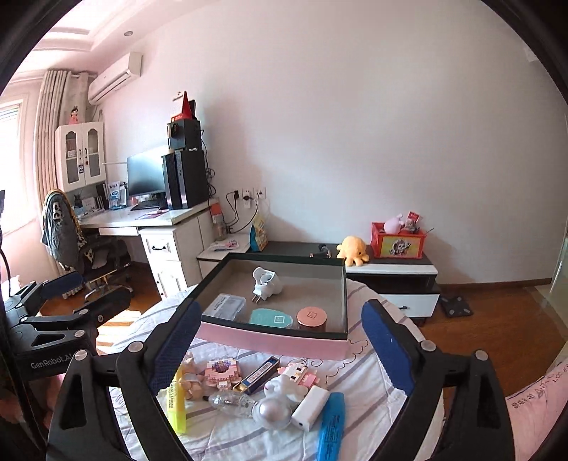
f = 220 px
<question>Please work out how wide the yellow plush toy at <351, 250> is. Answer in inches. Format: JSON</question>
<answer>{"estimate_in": 6.8}</answer>
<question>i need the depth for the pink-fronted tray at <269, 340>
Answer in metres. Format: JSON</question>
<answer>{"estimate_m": 0.295}</answer>
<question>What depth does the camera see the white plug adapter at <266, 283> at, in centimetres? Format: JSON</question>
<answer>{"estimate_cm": 41.6}</answer>
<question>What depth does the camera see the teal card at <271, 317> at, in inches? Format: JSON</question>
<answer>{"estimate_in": 13.2}</answer>
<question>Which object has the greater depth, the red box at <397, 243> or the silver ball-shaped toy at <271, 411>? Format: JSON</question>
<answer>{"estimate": "red box"}</answer>
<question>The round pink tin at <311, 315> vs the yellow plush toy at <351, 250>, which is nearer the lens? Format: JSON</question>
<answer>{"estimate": "round pink tin"}</answer>
